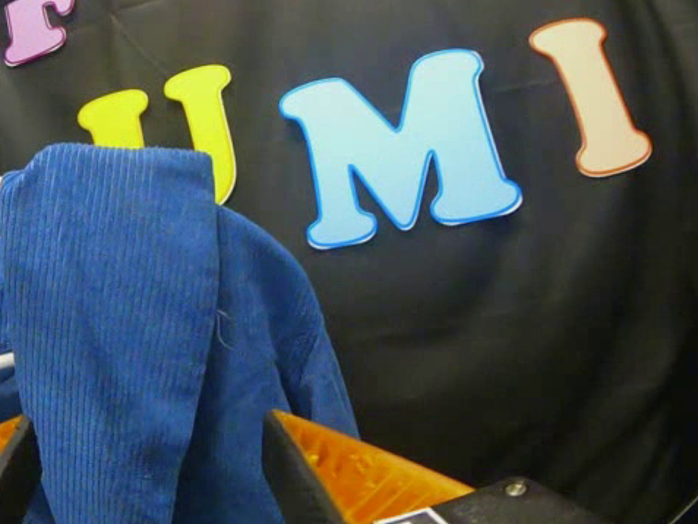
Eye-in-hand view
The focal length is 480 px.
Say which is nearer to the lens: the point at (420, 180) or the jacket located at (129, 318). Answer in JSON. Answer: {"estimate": "jacket located at (129, 318)"}
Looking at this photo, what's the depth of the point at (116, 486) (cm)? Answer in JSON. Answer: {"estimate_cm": 17.8}
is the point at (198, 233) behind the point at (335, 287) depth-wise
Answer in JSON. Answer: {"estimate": false}
